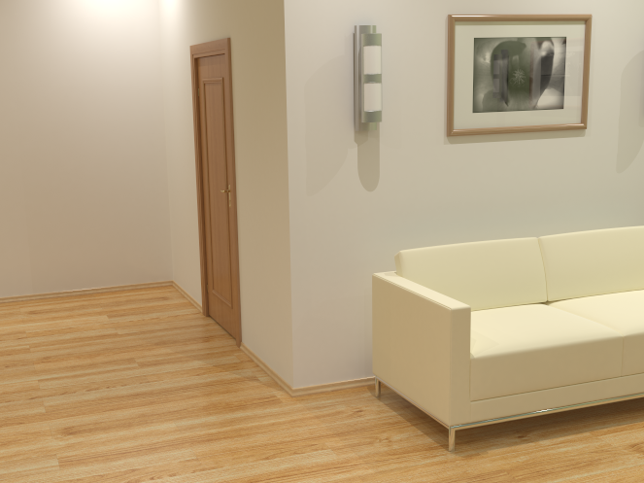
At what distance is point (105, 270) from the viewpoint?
304 inches

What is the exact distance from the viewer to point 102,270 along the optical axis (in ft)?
25.3

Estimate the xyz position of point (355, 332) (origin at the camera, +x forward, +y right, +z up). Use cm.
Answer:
(517, 20, -55)

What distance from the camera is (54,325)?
6695mm

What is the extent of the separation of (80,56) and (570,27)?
162 inches

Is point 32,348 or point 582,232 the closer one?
point 582,232

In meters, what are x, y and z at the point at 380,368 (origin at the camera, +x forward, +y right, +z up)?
(4.94, 0.33, -0.73)

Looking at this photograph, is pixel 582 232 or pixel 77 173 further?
pixel 77 173

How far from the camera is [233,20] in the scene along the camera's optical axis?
5.55 meters

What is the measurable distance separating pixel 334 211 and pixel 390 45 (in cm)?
99

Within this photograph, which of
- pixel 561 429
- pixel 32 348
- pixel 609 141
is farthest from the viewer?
pixel 32 348

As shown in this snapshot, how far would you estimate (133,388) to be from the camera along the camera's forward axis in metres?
5.25

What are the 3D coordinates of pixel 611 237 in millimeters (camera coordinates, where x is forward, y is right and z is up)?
(5360, 1760, 21)

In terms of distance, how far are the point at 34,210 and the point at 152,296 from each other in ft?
4.19

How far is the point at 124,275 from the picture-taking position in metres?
7.81

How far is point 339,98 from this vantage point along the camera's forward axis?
489 cm

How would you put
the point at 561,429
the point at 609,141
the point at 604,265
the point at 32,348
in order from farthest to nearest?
1. the point at 32,348
2. the point at 609,141
3. the point at 604,265
4. the point at 561,429

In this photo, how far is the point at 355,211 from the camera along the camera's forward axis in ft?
16.6

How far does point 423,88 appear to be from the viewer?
5.09 meters

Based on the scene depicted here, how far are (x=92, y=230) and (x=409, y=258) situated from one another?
377cm

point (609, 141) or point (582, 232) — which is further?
point (609, 141)

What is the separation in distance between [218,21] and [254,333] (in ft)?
6.99

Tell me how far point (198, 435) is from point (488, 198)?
2.28m
